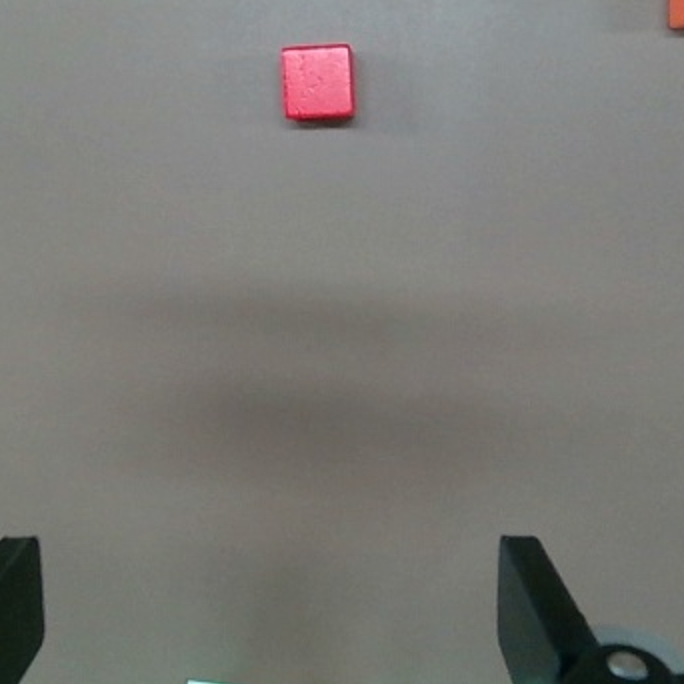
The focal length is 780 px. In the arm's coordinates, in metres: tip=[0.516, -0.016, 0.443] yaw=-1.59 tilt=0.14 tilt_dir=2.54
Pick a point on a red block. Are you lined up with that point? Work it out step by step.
Red block: pixel (317, 71)
Spot straight below the gripper: (351, 222)
Offset right in the picture ≈ -0.021 m
Offset up in the picture ≈ 0.113 m
Picture right, in the arm's axes = (cos(yaw), sin(yaw)) = (cos(-1.59), sin(-1.59)) = (-0.019, -1.000)
Picture up, in the arm's axes = (-sin(yaw), cos(yaw)) = (1.000, -0.019)
Move = offset right × picture right + offset up × picture up = -0.021 × (-0.019, -1.000) + 0.113 × (1.000, -0.019) = (0.113, 0.019) m
New position = tip + move = (0.516, -0.016) + (0.113, 0.019) = (0.629, 0.003) m
Distance to move = √(0.113² + 0.019²) = 0.115 m
Lined up (within 0.02 m)? 0.115 ≥ 0.02, so no
